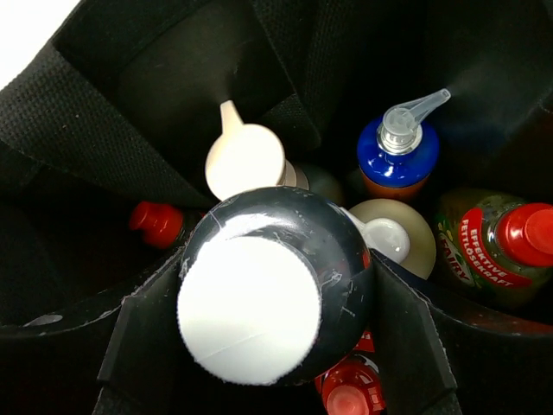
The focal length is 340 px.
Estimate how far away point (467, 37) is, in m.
0.149
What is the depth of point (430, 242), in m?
0.235
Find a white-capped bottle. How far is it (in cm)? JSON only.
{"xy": [250, 307], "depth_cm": 8.2}
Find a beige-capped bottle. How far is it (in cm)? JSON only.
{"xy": [402, 239], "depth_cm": 19.6}
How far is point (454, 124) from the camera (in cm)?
20.0
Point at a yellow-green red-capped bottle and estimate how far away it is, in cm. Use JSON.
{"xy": [492, 245], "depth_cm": 17.7}
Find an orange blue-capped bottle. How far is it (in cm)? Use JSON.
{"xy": [397, 155], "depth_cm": 21.7}
